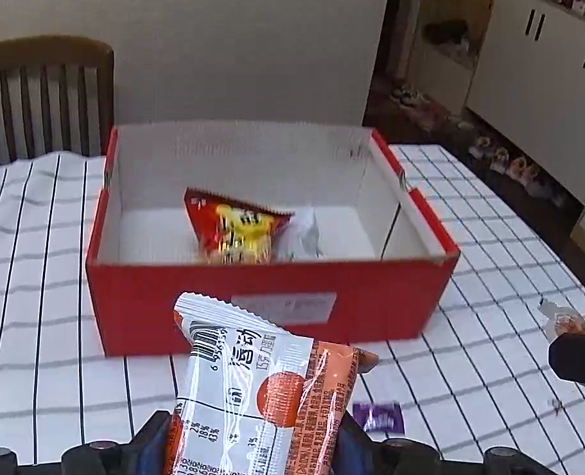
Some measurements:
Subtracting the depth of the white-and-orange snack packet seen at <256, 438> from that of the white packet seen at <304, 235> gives 0.330 m.
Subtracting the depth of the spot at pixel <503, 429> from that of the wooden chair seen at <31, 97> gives 0.699 m.
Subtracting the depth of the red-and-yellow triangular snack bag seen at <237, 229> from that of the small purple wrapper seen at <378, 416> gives -0.067 m.
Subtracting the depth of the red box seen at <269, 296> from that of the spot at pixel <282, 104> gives 1.049 m.
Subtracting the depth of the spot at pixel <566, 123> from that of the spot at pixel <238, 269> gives -1.687 m.
